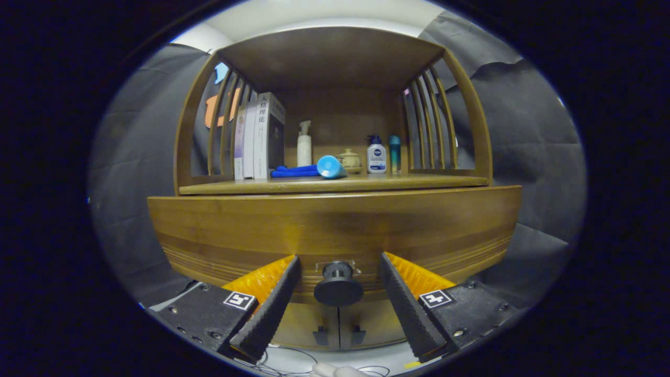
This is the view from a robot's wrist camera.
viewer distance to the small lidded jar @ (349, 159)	48 centimeters
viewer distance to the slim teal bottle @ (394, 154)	53 centimeters
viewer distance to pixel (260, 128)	37 centimeters
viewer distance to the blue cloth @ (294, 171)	42 centimeters
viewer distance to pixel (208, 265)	14 centimeters
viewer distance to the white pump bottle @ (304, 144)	50 centimeters
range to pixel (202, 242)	13 centimeters
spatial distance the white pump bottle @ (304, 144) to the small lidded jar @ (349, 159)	15 centimeters
